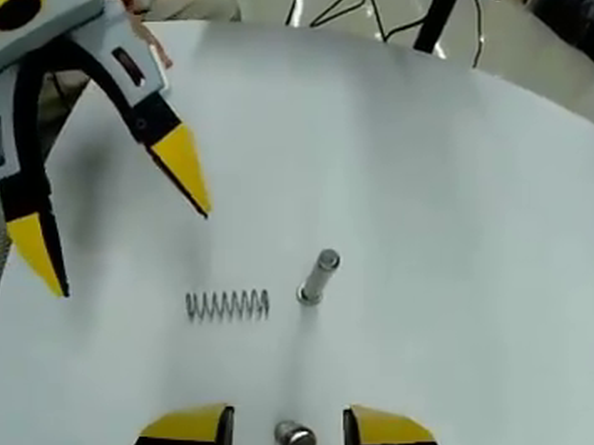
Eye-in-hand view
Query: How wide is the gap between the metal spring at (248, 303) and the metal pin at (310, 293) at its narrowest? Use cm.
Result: 2 cm
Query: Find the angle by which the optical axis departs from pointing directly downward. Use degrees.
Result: 31°
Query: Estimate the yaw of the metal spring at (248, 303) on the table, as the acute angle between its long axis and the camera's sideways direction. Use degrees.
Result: 4°
